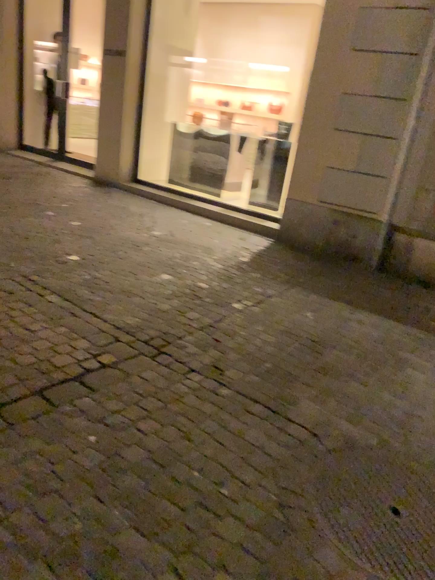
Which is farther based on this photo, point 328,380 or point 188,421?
point 328,380

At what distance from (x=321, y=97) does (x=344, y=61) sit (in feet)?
1.38

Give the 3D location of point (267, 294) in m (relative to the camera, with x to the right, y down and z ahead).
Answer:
(0.40, 0.09, 3.79)

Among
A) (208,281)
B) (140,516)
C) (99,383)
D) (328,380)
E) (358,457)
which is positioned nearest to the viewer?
(140,516)

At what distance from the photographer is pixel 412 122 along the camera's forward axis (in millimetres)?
4367

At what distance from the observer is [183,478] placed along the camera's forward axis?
182 centimetres

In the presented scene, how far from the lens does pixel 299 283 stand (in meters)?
4.13

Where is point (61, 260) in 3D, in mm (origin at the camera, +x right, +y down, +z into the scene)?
(-1246, -185, 3846)

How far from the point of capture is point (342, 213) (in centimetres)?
492

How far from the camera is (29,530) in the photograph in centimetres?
148

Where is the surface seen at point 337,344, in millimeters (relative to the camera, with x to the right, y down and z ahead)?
(791, 397, 3139)

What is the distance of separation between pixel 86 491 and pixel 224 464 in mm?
552

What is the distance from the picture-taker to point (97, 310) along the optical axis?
310 centimetres

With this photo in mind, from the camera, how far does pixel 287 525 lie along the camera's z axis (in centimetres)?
169

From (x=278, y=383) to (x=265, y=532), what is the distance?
3.37 ft

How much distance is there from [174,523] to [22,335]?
1.49 m

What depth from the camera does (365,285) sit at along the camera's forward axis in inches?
170

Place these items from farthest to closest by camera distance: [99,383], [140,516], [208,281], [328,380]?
[208,281] > [328,380] > [99,383] > [140,516]

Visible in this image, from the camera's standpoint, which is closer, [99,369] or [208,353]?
[99,369]

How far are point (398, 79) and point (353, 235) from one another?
1490 millimetres

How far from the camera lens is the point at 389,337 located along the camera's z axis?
11.0 feet

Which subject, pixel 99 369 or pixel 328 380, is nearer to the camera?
pixel 99 369

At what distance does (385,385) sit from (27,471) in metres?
1.93
